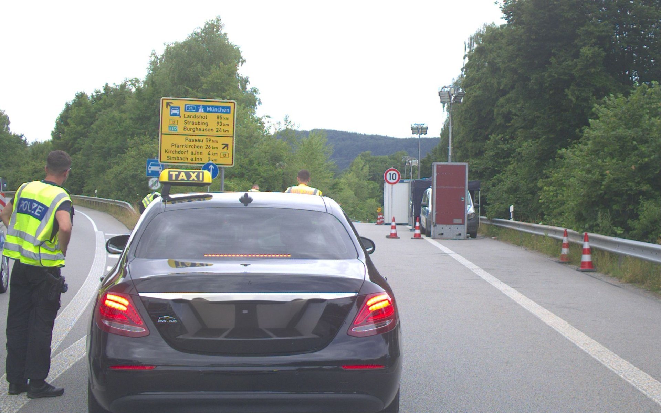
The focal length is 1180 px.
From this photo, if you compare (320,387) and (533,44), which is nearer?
(320,387)

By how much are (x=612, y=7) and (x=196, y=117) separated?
19.4 m

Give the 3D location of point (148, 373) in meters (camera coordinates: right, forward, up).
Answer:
(-0.92, 6.05, -0.88)

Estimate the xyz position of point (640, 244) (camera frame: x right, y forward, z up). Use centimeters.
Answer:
(550, 2081, -75)

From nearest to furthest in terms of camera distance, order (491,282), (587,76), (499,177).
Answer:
(491,282)
(587,76)
(499,177)

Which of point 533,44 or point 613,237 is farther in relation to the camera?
point 533,44

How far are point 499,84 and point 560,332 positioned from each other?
4767cm

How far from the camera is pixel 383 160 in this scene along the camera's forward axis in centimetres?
4227

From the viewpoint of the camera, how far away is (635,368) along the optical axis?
10.3 meters

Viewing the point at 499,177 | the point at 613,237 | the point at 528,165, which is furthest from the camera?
the point at 499,177

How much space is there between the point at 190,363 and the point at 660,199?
64.5ft

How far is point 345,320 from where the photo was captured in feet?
20.1

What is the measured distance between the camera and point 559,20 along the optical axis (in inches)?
1642

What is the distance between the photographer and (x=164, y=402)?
20.0 ft

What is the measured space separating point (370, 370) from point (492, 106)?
54963 millimetres

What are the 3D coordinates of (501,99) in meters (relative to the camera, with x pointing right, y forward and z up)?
(8.81, 60.15, 5.23)

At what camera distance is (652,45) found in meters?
40.5

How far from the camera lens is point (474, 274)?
2189 centimetres

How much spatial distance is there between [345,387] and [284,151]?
58.1 metres

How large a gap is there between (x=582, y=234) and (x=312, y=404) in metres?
21.9

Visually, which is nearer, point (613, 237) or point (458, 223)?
point (613, 237)

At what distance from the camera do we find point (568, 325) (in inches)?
536

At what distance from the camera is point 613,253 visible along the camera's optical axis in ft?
78.7
